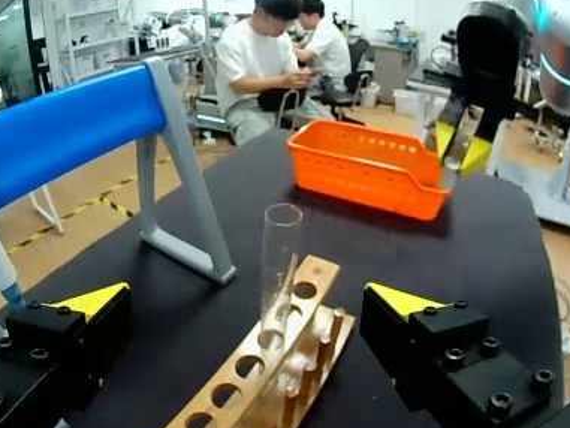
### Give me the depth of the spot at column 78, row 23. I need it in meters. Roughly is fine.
Somewhere near 3.24m.

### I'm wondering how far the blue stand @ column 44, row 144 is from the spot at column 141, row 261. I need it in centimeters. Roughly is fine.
It's about 26cm.

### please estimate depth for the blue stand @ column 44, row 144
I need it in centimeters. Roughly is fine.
Close to 19cm.

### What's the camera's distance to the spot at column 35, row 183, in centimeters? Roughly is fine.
Looks like 19cm.

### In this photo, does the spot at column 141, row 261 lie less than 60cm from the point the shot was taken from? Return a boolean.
true

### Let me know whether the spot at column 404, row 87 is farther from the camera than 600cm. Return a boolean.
false

